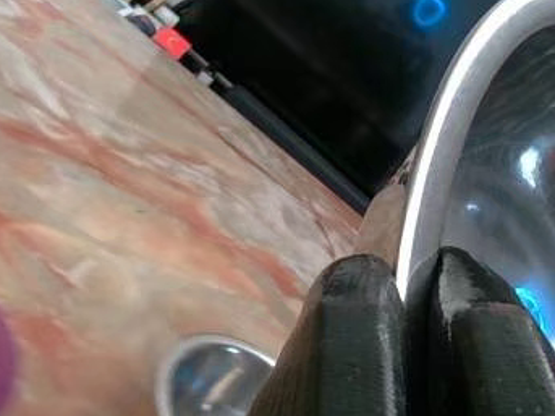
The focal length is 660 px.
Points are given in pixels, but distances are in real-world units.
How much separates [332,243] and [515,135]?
585 mm

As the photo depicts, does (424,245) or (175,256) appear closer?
(424,245)

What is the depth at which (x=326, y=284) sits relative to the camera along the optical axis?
83 mm

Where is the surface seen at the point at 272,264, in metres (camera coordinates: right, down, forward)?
(-0.004, 0.051, 0.590)

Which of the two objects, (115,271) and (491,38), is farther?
(115,271)

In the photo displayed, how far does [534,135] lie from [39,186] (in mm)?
355

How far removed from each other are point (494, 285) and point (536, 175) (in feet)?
0.340

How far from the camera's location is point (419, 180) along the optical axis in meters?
0.093

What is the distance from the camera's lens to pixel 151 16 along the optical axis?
1403 mm

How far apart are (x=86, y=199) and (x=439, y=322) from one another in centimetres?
42.0

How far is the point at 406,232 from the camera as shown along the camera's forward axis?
0.090m

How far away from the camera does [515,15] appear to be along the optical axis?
118mm

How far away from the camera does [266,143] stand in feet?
2.878

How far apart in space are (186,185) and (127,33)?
32.1cm

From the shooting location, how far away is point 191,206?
0.574 metres

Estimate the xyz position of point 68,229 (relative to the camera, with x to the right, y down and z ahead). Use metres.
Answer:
(-0.131, 0.014, 0.429)

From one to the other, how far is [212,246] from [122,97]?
20.7cm

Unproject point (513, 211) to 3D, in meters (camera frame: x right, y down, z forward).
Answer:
(0.065, 0.001, 0.174)

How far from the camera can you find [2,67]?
54.2 cm

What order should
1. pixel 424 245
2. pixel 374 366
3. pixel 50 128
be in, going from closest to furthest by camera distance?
pixel 374 366, pixel 424 245, pixel 50 128

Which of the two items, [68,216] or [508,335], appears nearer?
[508,335]

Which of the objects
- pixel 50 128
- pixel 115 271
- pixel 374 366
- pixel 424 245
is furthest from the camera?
pixel 50 128

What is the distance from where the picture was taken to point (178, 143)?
0.667 metres
